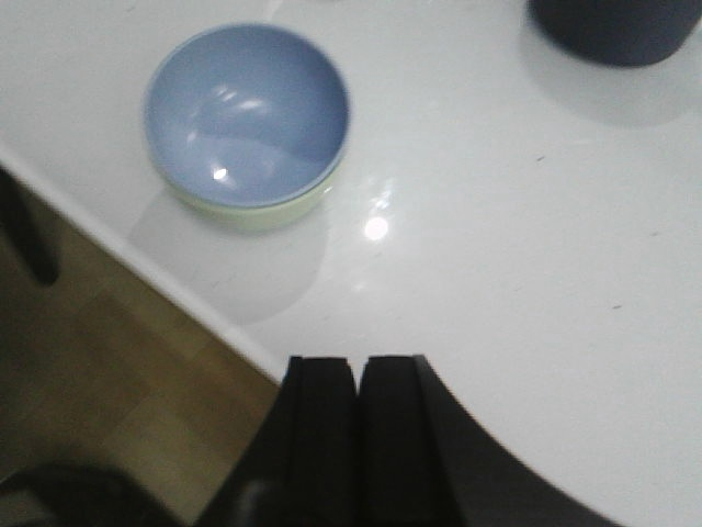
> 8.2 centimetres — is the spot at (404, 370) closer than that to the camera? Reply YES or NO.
NO
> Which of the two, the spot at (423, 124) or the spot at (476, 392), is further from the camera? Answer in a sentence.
Of the spot at (423, 124) and the spot at (476, 392), the more remote from the camera is the spot at (423, 124).
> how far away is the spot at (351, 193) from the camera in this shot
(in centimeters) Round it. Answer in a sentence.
The distance between the lens and the spot at (351, 193) is 42 centimetres.
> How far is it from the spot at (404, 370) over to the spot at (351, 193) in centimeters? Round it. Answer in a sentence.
Taking depth into account, the spot at (404, 370) and the spot at (351, 193) are 32 centimetres apart.
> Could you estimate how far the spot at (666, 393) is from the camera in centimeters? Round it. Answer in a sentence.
The distance from the camera to the spot at (666, 393) comes out to 36 centimetres.
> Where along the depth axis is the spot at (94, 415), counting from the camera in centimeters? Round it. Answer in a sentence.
The camera sees the spot at (94, 415) at a depth of 105 centimetres.
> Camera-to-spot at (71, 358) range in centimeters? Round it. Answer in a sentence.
The image puts the spot at (71, 358) at a depth of 110 centimetres.
